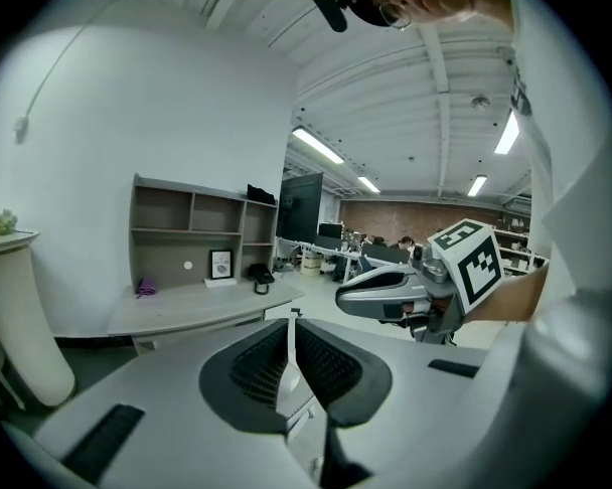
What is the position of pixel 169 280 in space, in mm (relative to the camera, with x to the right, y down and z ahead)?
(-806, 215, 693)

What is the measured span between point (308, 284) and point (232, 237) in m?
2.36

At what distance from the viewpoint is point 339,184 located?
4.63 metres

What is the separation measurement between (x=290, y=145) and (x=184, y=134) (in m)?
2.68

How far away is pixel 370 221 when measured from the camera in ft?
18.01

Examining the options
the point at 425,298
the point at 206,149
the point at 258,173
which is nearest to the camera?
the point at 425,298

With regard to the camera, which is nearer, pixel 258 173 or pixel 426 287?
pixel 426 287

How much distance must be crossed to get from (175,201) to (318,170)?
12.364 feet

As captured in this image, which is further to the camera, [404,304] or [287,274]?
[287,274]

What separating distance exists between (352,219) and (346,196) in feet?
3.11

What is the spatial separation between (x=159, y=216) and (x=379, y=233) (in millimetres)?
5875

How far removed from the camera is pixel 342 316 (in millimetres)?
1993

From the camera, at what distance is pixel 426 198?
14.130ft

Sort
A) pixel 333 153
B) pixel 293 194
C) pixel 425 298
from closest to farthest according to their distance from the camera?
pixel 425 298 → pixel 293 194 → pixel 333 153

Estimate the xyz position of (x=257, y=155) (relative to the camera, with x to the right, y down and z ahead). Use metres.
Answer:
(-0.350, -0.653, 0.977)

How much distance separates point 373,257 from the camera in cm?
243.0

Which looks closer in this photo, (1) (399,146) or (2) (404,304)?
(2) (404,304)

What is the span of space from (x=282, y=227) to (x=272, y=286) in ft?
2.82

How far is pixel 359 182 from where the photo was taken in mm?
4695

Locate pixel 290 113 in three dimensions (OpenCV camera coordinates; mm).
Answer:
(-125, -1180, 1100)

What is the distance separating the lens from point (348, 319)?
1920mm

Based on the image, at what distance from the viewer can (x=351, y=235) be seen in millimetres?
3001

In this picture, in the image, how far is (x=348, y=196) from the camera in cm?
569.9
